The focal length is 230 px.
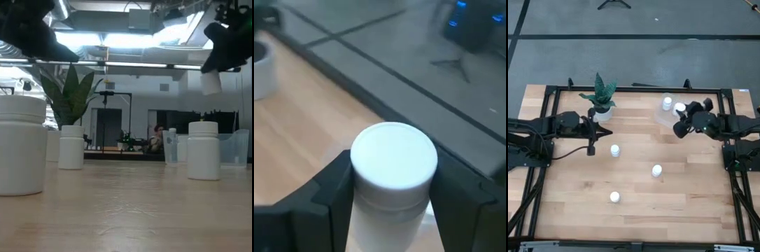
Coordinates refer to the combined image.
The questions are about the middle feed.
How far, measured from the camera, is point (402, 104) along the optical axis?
186.1 centimetres

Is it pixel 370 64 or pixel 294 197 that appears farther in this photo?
pixel 370 64

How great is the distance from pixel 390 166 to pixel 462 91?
2216 millimetres

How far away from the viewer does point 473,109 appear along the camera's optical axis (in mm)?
2007

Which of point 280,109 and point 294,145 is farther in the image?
point 280,109

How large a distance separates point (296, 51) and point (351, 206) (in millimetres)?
495

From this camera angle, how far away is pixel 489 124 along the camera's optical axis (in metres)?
1.910

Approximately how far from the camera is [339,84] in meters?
0.462

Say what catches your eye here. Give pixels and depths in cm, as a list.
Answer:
- cap (393, 199): 8.8 cm

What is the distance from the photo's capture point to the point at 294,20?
2.418m

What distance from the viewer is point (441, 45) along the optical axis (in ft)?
8.776

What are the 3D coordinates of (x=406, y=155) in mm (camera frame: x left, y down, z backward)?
(-10, 12, -93)

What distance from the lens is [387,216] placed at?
0.096 m

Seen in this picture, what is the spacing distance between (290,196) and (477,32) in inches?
116.73

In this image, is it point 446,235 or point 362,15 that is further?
point 362,15

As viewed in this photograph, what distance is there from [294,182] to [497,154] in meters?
1.719

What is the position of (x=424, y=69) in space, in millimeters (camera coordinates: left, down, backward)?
(-432, -554, -2263)

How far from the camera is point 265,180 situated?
30.4cm
